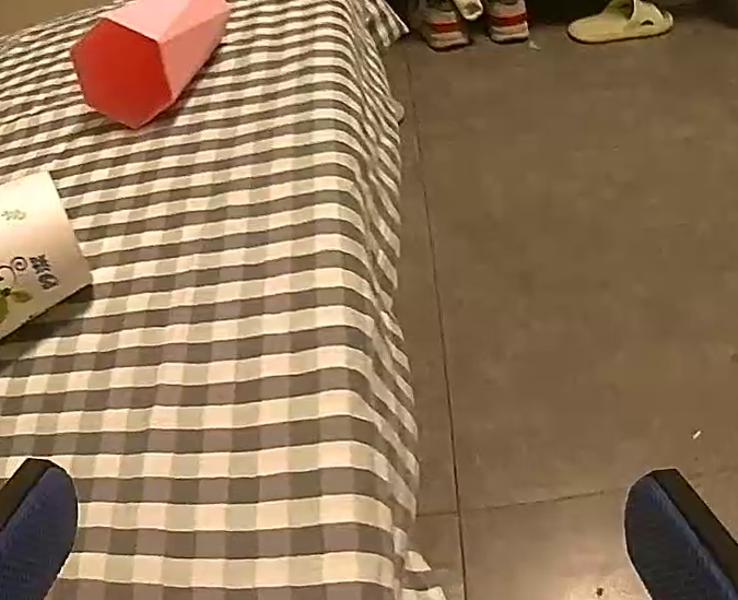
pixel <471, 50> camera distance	133.2 cm.
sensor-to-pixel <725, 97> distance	112.9 cm.
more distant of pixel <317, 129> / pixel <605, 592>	Pixel <605, 592>.
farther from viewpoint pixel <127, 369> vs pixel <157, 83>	Pixel <157, 83>.
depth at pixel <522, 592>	64.3 cm.
